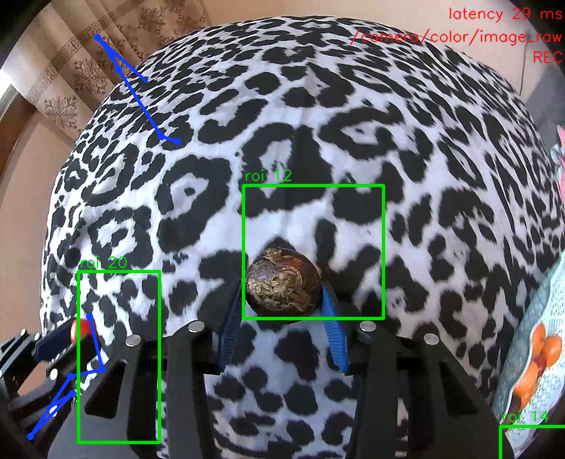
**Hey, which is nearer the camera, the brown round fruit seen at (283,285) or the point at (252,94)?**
brown round fruit seen at (283,285)

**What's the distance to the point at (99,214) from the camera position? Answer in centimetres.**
16.5

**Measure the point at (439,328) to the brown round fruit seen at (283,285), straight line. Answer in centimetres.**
11.7

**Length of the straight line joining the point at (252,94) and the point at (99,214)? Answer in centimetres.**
19.3

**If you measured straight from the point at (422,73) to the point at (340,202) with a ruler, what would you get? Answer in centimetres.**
20.4

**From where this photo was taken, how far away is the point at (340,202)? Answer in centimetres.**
13.9

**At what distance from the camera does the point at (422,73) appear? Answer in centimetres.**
15.7

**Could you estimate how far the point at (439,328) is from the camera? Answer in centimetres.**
11.0

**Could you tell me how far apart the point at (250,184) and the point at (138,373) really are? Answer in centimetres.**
13.3

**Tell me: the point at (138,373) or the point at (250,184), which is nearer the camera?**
point at (138,373)

